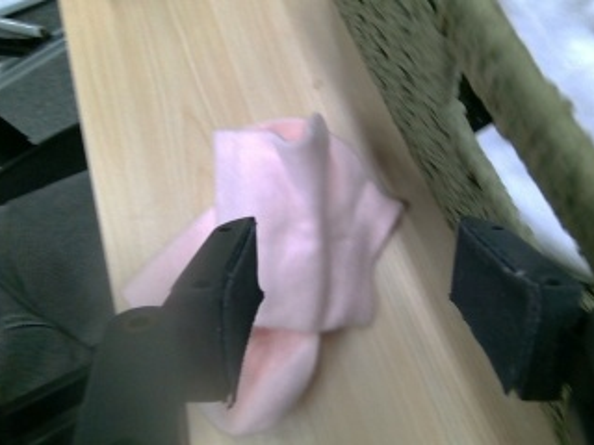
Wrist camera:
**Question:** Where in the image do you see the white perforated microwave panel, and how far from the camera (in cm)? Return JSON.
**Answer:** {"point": null, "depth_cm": null}

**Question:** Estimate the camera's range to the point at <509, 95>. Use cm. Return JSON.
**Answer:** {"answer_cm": 7.9}

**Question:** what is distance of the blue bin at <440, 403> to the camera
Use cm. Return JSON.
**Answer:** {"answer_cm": null}

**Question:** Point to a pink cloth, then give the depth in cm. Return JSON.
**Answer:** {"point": [299, 241], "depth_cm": 19.6}

